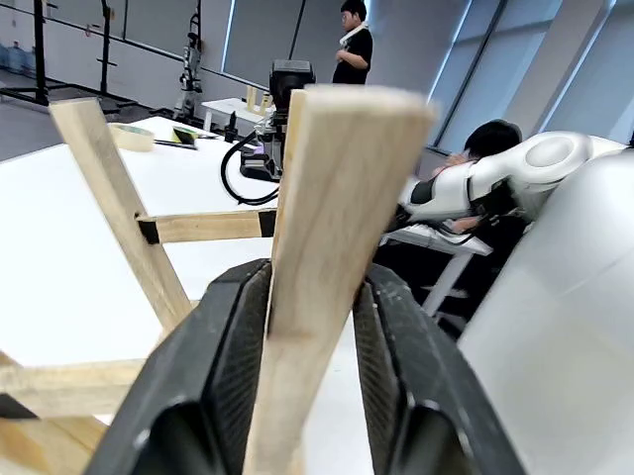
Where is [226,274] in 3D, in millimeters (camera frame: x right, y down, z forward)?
(-25, 6, 82)

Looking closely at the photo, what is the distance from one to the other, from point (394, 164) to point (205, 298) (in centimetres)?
5.5

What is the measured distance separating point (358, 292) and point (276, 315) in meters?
0.026

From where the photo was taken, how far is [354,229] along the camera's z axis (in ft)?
0.253

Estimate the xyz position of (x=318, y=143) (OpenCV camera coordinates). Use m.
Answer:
(0.000, -0.025, 0.068)

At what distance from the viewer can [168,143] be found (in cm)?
99.0

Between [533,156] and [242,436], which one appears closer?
[242,436]

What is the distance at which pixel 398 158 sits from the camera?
71mm

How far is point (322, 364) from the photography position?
106 mm

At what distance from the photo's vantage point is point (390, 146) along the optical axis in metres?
0.069

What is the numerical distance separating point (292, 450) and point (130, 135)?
0.965 metres

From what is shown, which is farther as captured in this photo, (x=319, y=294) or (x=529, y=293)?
(x=529, y=293)

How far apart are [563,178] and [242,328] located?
14.32 inches

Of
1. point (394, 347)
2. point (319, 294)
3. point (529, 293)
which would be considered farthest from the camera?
point (529, 293)

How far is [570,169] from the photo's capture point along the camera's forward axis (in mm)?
299

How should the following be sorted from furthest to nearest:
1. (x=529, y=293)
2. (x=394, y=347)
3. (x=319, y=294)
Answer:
(x=529, y=293) > (x=319, y=294) > (x=394, y=347)

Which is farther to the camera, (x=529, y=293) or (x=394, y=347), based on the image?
(x=529, y=293)

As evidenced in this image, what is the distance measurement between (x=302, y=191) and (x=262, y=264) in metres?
0.029

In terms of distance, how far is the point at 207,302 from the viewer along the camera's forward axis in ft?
0.227

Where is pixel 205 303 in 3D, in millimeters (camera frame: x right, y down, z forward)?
(-25, 12, 69)

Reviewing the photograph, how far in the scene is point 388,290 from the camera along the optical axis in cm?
7.7

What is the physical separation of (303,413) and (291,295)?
0.198 ft

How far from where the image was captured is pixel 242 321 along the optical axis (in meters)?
0.067
